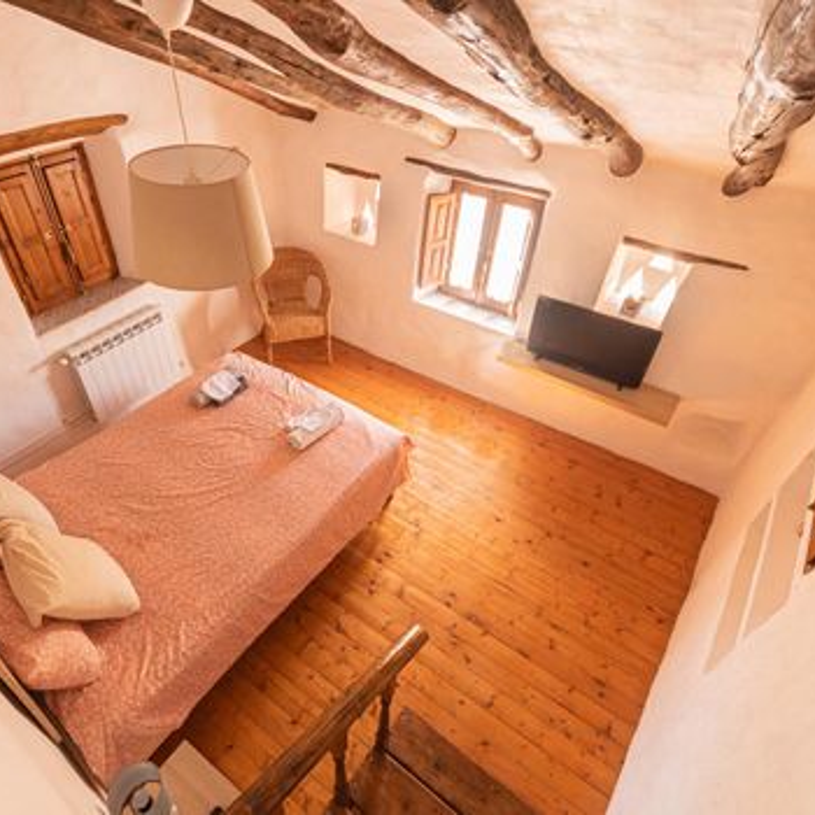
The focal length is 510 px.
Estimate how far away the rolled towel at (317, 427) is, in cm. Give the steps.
Edges: (287, 441), (339, 406)
Real span ≈ 35.4 cm
Span in the image = sqrt((339 - 287)^2 + (441 - 406)^2) = 63 px
Distance from the camera = focal length * real span / span in the image = 510 * 35.4 / 63 = 286.6 cm
